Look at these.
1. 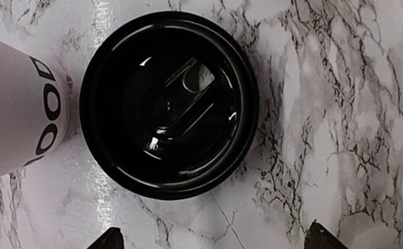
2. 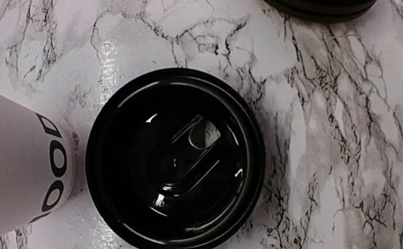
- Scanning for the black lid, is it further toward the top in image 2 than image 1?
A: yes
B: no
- B
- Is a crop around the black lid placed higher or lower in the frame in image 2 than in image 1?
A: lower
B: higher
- A
